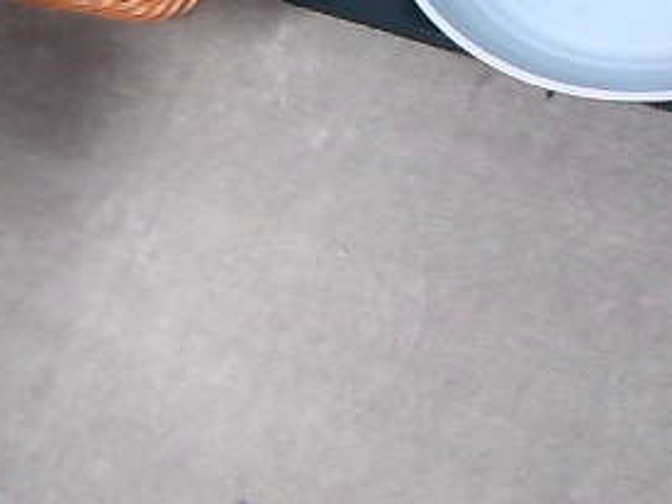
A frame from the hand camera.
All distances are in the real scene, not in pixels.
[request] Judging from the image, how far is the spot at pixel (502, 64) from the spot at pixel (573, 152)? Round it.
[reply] 4 cm
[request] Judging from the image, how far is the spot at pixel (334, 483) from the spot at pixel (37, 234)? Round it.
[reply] 16 cm
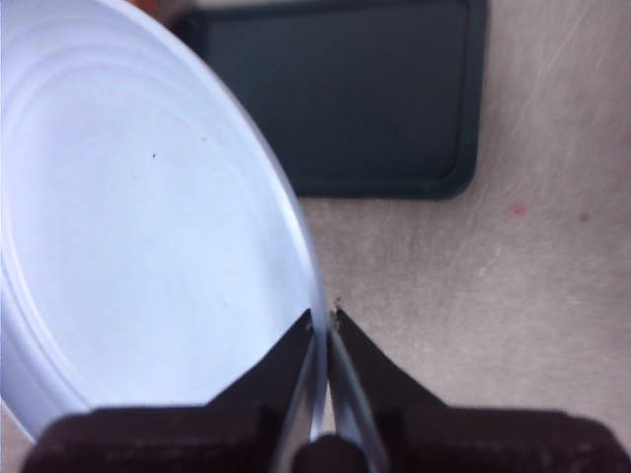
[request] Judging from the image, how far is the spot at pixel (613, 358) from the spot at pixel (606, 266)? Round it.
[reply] 5 cm
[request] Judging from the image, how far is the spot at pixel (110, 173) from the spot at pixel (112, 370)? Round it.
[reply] 9 cm
